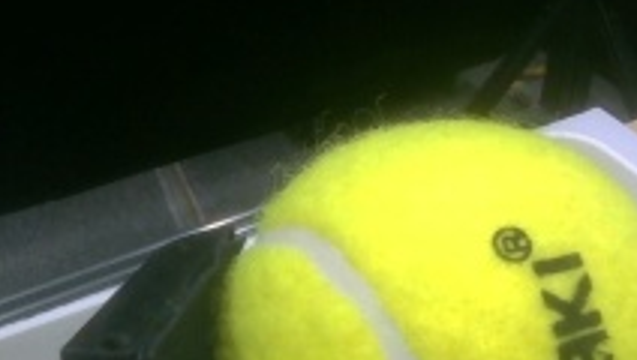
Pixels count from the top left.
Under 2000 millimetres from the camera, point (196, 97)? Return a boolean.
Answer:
true
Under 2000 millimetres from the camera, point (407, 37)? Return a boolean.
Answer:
true
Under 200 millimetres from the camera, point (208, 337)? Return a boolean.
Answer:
true
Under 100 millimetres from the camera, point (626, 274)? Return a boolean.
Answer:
true
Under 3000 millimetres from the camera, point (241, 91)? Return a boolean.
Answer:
true
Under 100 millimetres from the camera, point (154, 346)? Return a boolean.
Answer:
true
